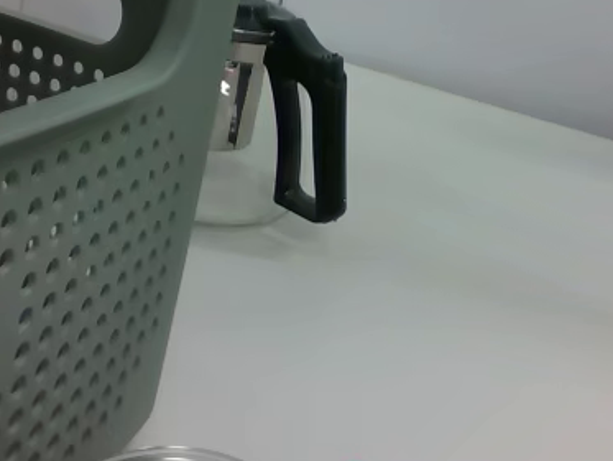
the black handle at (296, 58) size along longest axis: 107 millimeters.
